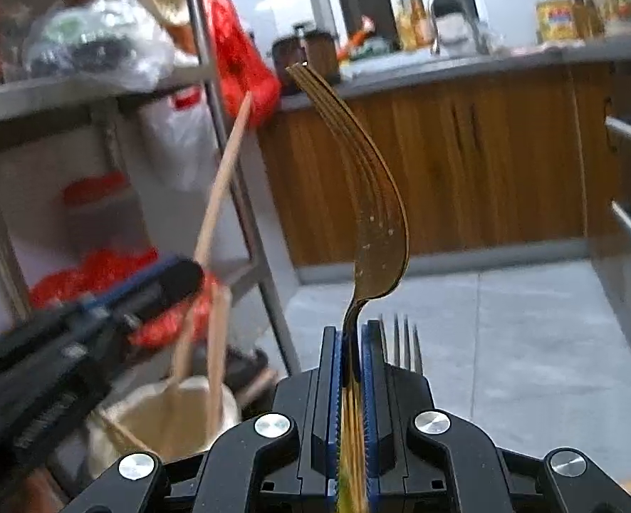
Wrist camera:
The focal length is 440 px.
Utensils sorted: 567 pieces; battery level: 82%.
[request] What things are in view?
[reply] Forks, grippers, wooden sticks, a metal shelf, red bags, cabinets
[request] The chopstick holder at 138,410 and the spot at 182,194: how much farther off is the second one?
[reply] Approx. 40.8 inches.
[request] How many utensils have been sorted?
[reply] 567 pieces have been sorted.
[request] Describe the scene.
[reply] A black gripper holds a shiny gold-toned fork upright in a kitchen. On the left are a metal shelf with plastic bags, a pale container with wooden sticks, and part of another black device. Brown wooden cabinets and a grey tiled floor are in the background.
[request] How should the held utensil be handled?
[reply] Grip the handle firmly, keep the tines clear
